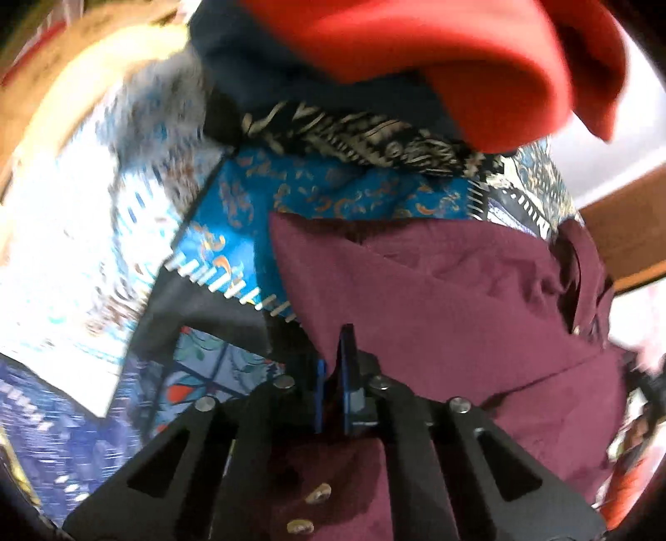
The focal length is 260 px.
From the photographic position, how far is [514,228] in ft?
0.584

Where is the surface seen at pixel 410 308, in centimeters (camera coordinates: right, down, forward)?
(4.5, 2.3, 14.4)

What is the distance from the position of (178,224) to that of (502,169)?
0.262m

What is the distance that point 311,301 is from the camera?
0.132 metres

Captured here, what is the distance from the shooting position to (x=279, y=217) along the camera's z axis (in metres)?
0.145

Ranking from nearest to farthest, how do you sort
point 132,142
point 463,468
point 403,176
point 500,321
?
point 463,468, point 132,142, point 500,321, point 403,176

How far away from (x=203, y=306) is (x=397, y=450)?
0.416ft

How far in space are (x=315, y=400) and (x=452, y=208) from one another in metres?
0.167

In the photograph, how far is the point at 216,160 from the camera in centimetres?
15.2

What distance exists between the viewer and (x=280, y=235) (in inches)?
5.56

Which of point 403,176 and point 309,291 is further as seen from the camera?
point 403,176

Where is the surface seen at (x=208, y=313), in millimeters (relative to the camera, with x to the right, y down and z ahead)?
(-73, 26, 135)

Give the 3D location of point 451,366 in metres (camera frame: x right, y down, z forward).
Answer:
(0.073, 0.060, 0.138)

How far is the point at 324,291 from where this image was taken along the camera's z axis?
0.137 m

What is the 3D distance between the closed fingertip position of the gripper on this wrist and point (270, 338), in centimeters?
3.9

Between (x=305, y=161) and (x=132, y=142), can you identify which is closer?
(x=132, y=142)

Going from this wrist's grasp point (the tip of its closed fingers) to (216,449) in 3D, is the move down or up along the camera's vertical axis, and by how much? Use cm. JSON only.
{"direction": "down", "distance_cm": 1.9}

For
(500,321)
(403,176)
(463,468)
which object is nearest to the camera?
(463,468)

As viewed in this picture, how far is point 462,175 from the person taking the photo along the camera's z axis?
0.166m

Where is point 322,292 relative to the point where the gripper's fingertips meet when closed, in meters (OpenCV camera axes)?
(-0.006, -0.023, 0.005)

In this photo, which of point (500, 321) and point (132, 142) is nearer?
point (132, 142)

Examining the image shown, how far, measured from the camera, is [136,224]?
0.116 m

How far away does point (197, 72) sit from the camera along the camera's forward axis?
0.126m

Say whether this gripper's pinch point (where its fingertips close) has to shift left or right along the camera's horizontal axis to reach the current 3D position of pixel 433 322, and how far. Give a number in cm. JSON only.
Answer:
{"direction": "right", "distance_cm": 6.1}

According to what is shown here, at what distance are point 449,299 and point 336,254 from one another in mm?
77

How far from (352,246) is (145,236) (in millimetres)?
126

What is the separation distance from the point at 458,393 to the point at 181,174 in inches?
8.94
